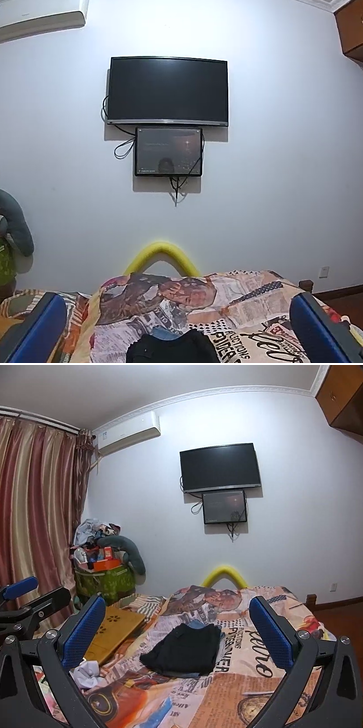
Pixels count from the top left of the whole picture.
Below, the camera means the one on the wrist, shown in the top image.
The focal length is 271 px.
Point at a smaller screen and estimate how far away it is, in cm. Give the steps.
Position in the image: (168, 151)
Endpoints: (135, 150), (201, 152)
Size in the image = √((201 - 135)² + (152 - 150)²) = 66 px
True size ≈ 39.2 cm
Distance = focal length × true size / size in the image = 271 × 39.2 / 66 = 161.0 cm
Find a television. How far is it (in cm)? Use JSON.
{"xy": [167, 92], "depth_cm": 149.1}
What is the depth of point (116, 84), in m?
1.451
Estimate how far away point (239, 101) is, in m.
1.612
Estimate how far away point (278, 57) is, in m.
1.585
